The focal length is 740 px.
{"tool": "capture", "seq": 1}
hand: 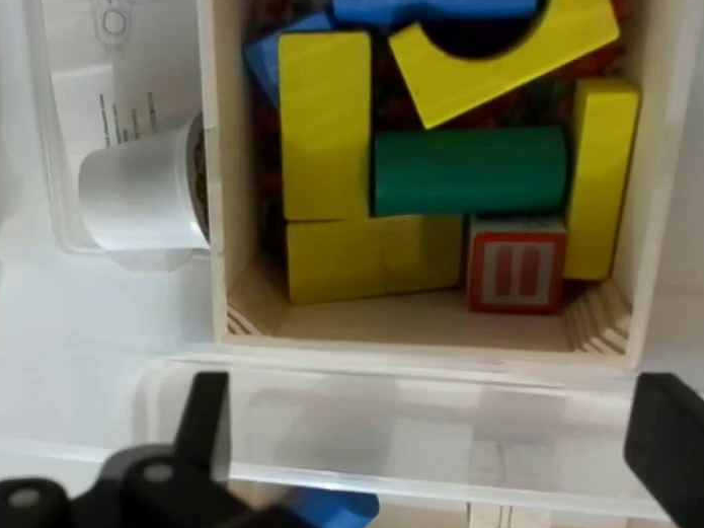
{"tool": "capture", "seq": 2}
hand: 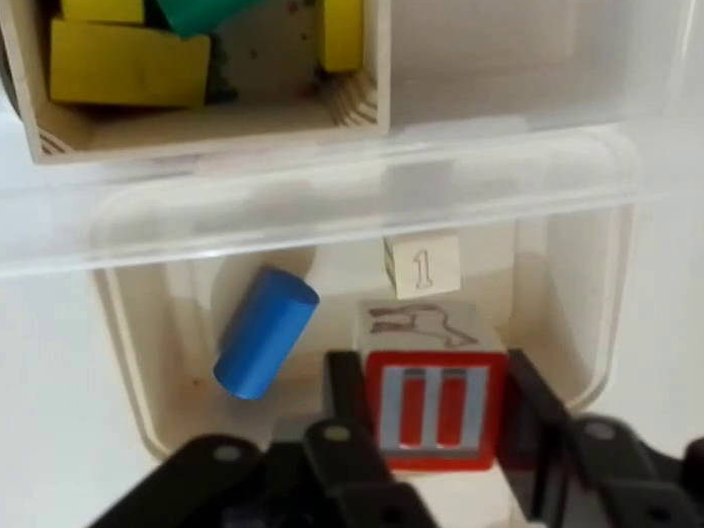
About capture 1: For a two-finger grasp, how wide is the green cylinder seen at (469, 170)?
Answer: 27 mm
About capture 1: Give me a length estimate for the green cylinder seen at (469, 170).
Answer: Around 63 mm long.
